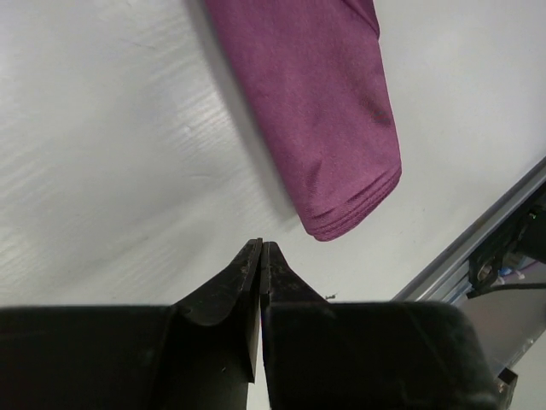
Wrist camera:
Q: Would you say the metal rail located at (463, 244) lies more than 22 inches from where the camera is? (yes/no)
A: no
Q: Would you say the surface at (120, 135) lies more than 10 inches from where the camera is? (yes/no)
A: no
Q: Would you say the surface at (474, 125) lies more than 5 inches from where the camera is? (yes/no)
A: yes
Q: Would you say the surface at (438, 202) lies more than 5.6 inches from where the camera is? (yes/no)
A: yes
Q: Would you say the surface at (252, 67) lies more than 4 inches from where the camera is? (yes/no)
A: yes
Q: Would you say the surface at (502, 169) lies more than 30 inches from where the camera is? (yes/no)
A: no
